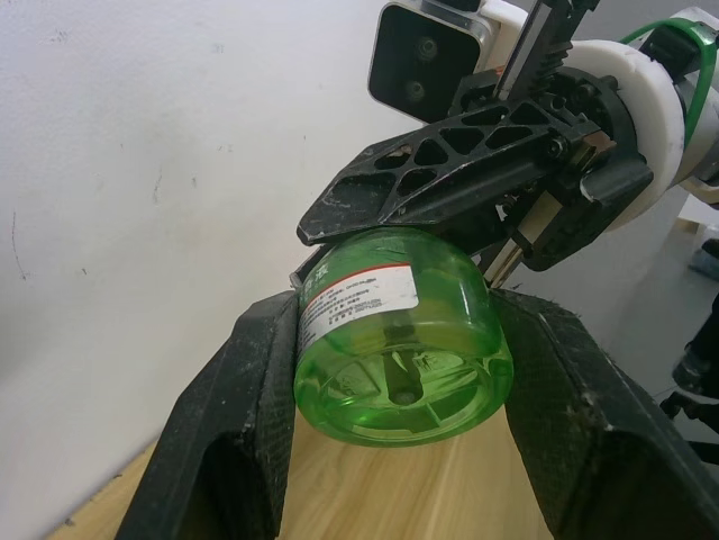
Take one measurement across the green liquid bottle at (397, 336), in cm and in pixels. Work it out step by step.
Real span ≈ 3.8 cm
Edges: (298, 336), (503, 336)
Apparent span = 503 − 298 = 205 px
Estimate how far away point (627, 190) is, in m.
0.118
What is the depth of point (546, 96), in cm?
12.6
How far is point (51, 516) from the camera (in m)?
0.245
